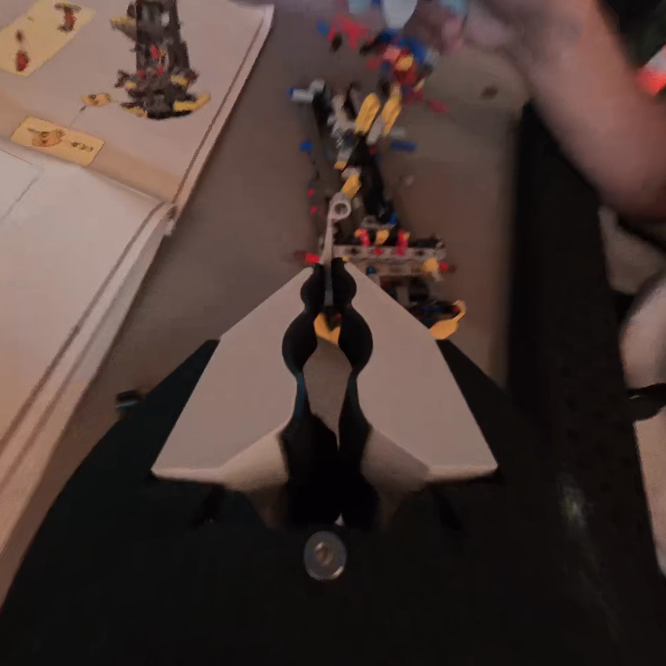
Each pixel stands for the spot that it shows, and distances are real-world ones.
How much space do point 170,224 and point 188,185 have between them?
0.035 metres

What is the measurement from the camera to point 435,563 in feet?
0.169

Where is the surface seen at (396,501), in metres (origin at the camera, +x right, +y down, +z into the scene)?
(0.013, 0.033, 0.074)

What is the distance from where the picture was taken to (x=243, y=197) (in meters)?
0.235

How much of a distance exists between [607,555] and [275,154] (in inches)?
10.97

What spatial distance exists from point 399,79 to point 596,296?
28.4cm

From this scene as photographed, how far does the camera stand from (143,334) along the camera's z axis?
18.3 cm

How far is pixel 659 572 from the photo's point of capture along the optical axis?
20.2 centimetres

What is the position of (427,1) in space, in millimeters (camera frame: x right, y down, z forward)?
(63, -224, 222)

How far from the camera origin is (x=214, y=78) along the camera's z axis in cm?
26.8

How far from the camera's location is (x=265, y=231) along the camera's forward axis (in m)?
0.231

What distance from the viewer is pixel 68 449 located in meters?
0.156

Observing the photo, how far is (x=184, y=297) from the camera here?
0.198 meters

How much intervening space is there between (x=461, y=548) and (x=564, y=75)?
36.4 cm

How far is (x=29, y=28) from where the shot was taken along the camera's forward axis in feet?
0.754

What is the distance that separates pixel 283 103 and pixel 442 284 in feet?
0.658

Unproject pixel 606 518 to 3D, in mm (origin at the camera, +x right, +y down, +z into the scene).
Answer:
(151, 101, 204)
